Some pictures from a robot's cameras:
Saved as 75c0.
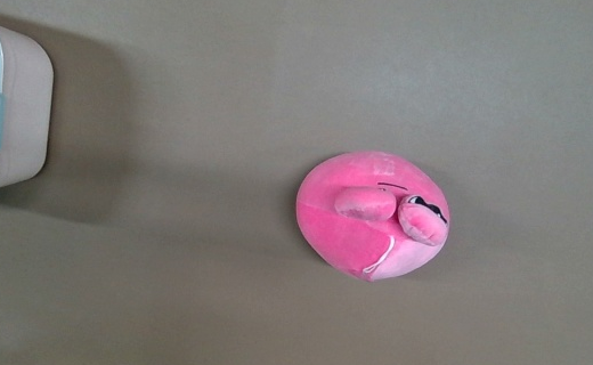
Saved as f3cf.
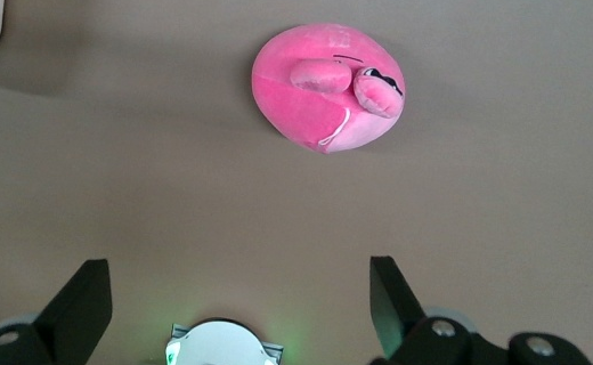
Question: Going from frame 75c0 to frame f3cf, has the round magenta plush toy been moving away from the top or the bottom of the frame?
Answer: the bottom

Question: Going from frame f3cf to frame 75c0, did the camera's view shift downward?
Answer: no

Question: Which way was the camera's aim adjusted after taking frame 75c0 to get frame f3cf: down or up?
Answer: down

